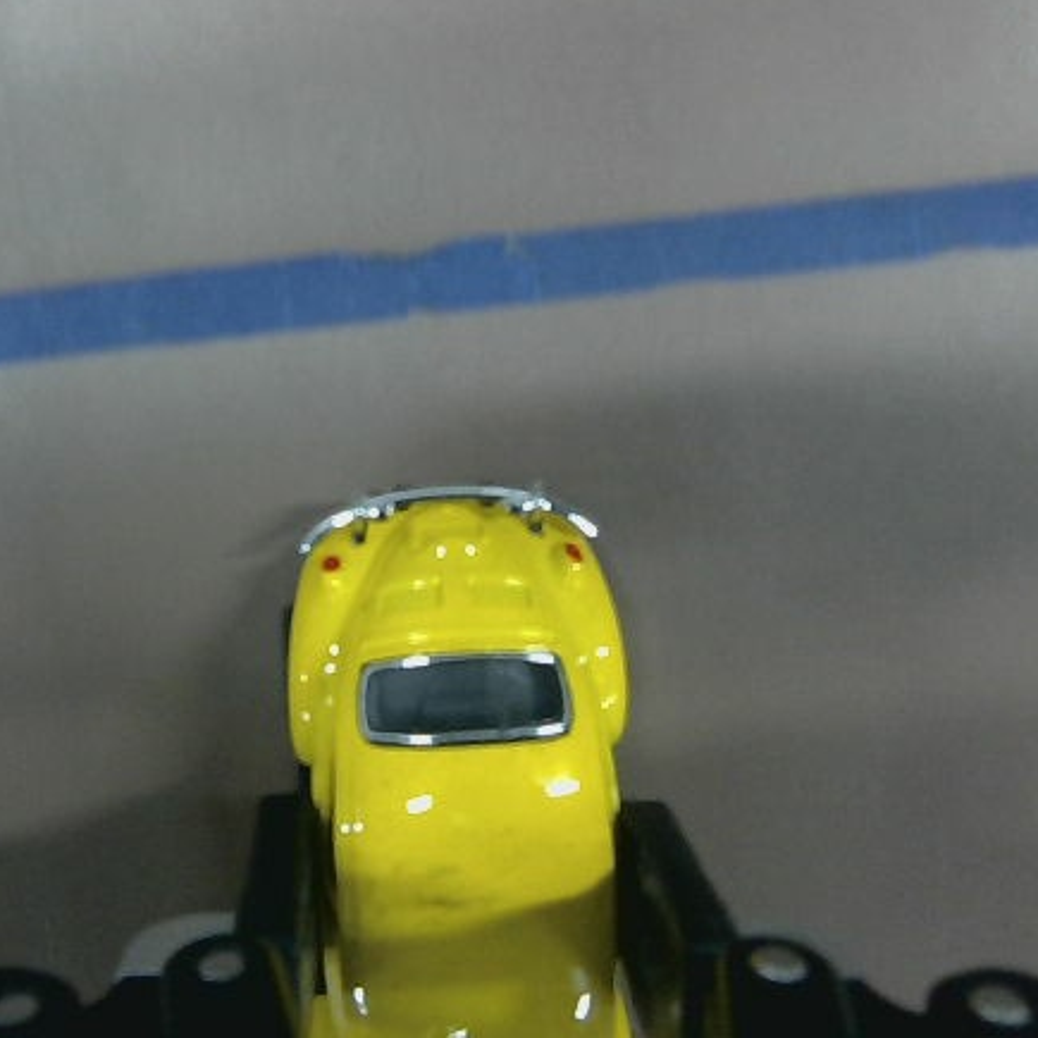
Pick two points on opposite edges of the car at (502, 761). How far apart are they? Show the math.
Physical size ≈ 4.3 cm
Edge pixels: (301, 761), (614, 761)
Apparent size = 614 − 301 = 313 px
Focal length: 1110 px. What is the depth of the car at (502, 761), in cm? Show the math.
Distance from the camera = focal length × physical size ÷ apparent size = 1110 × 4.3 ÷ 313 = 15.2 cm
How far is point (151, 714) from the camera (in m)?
0.175
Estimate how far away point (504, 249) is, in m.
0.169
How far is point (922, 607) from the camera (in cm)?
17.5
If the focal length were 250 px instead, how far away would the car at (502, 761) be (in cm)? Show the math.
Distance from the camera = focal length × physical size ÷ apparent size = 250 × 4.3 ÷ 313 = 3.4 cm
